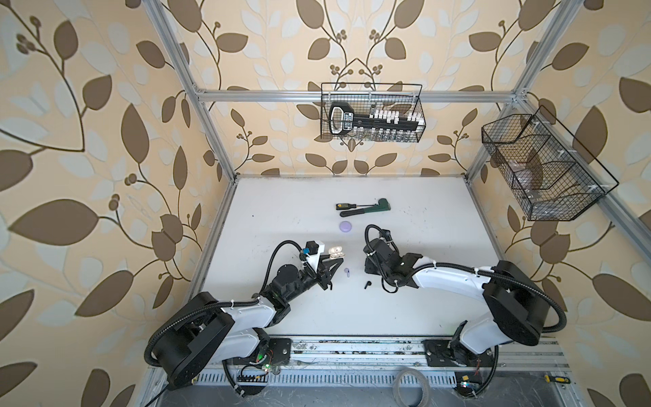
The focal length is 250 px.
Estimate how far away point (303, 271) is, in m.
0.721
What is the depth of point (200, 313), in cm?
44.0
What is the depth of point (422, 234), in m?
1.029
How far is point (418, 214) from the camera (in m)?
1.086
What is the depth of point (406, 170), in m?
1.234
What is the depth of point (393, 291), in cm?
72.5
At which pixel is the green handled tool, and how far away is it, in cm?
(350, 209), 109.1 cm
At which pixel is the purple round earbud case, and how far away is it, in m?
(345, 226), 1.040 m
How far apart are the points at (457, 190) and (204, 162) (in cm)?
115.3
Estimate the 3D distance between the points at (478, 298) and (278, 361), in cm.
58.3
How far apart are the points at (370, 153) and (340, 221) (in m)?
0.352
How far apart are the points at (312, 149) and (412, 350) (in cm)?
86.0
